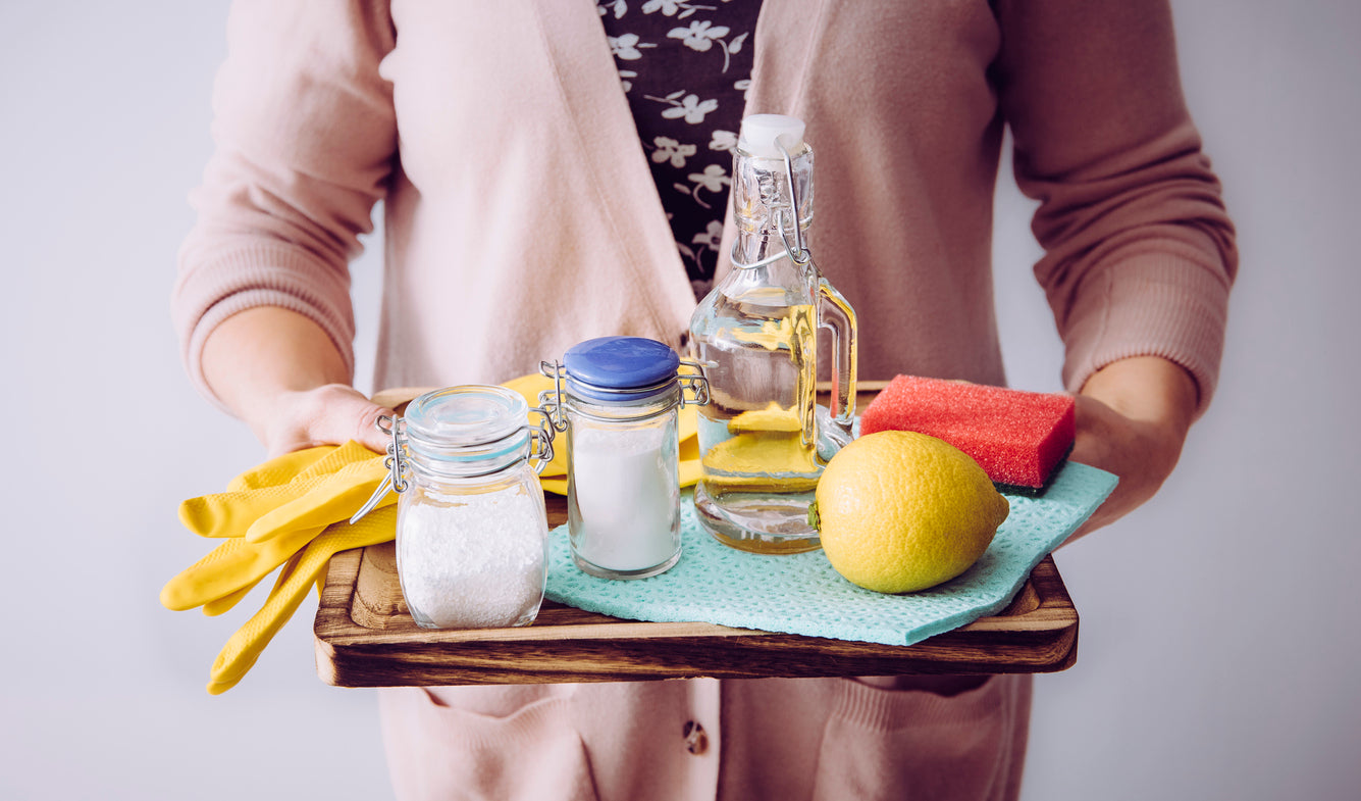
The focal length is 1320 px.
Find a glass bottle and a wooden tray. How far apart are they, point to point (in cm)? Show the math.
Glass bottle: at (768, 356), depth ≈ 62.5 cm
Wooden tray: at (650, 650), depth ≈ 56.5 cm
Difference in the image plane ≈ 13.9 cm
Depth difference = 62.5 - 56.5 = 6.0 cm
Distance = √(difference in the image plane² + depth difference²) = √(13.9² + 6.0²) = 15.1 cm
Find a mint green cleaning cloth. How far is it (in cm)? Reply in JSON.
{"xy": [820, 585], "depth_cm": 59.7}
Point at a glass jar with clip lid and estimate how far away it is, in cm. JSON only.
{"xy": [624, 451], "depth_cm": 58.9}
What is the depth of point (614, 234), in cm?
82.5
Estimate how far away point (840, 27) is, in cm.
80.4
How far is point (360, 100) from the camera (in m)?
0.852
